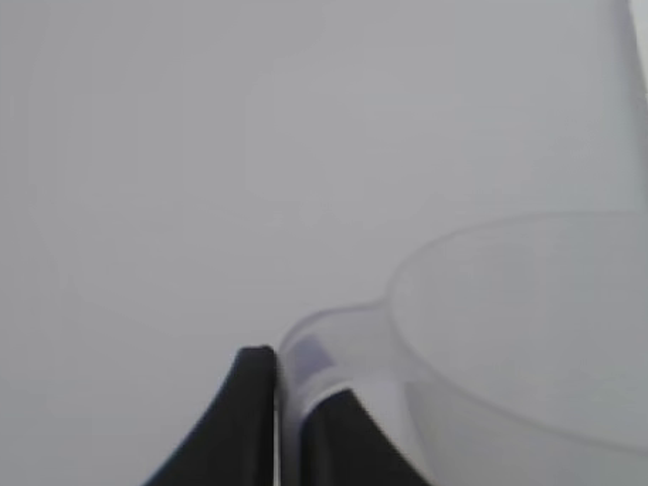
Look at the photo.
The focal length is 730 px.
what is distance between the spot at pixel (528, 176) and the spot at pixel (151, 309) Answer: A string stretched from the spot at pixel (528, 176) to the spot at pixel (151, 309) would measure 0.242m.
I'd like the distance from the camera to the spot at pixel (528, 176). Answer: The estimated depth of the spot at pixel (528, 176) from the camera is 0.461m.
Please tell me the depth of the spot at pixel (151, 309) as seen from the camera. Answer: The spot at pixel (151, 309) lies at roughly 0.392m from the camera.
Depth reading at the spot at pixel (267, 296)? Answer: From the viewpoint of this photo, the spot at pixel (267, 296) is 0.404m away.
Not the pixel distance, the real one: how far is the spot at pixel (197, 38) from the spot at pixel (77, 261)? Answer: The vector from the spot at pixel (197, 38) to the spot at pixel (77, 261) has a length of 0.148m.
The spot at pixel (77, 143) from the spot at pixel (63, 322), distance? Answer: The 3D distance between the spot at pixel (77, 143) and the spot at pixel (63, 322) comes to 0.098m.
